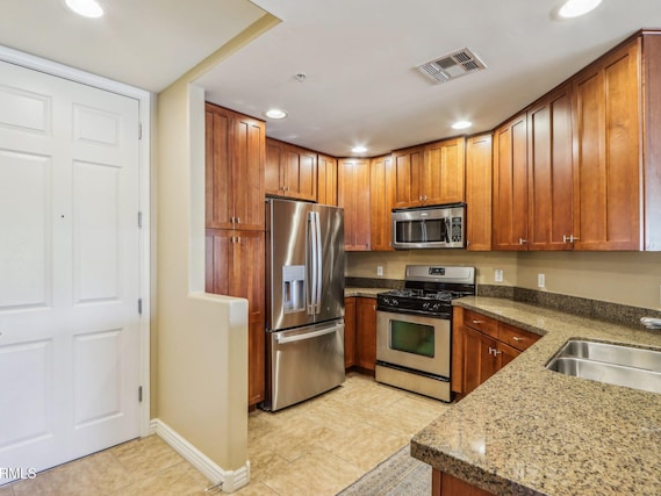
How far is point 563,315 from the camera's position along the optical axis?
95.5 inches

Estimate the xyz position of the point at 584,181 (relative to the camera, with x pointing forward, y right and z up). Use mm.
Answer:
(2096, 1468, 382)

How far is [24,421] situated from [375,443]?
217 cm

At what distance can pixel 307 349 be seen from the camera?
124 inches

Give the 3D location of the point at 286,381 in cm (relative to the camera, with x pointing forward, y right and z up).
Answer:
(299, -37, -112)

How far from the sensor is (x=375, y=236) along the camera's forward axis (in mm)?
3928

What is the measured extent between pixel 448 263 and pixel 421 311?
76 cm

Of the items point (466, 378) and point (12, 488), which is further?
point (466, 378)

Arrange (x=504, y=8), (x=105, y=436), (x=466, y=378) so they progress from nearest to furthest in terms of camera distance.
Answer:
(x=504, y=8) < (x=105, y=436) < (x=466, y=378)

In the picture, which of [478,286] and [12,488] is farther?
[478,286]

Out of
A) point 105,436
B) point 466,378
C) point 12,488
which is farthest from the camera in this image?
point 466,378

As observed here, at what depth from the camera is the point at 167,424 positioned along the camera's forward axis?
246 centimetres

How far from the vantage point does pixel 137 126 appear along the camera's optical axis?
99.0 inches

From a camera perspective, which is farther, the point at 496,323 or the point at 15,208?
the point at 496,323

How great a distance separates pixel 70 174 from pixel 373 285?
316 centimetres

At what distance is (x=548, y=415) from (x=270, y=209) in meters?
2.37

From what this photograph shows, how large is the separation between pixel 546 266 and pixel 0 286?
3.71 metres

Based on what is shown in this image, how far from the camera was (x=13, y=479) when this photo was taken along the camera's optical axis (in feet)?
6.57

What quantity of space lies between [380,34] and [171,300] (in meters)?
2.06

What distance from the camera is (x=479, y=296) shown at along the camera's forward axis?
11.3 ft

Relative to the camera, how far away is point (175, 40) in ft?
6.39

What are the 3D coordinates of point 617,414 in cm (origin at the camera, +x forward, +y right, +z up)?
(96, 76, -44)

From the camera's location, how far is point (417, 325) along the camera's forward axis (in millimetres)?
3330
